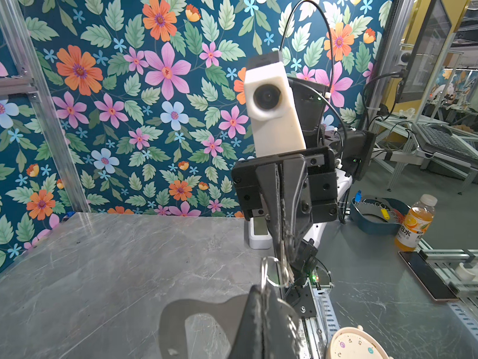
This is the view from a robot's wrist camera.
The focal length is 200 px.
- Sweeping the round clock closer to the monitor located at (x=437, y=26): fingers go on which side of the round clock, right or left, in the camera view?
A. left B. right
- A
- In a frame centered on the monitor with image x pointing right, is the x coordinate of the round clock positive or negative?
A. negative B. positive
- A
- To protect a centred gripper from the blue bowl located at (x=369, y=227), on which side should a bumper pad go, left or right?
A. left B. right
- B
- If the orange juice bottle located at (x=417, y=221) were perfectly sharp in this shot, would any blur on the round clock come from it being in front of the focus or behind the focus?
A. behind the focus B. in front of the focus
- B
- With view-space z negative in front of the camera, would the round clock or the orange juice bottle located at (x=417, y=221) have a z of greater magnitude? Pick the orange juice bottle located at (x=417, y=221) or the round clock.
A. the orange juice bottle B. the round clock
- A
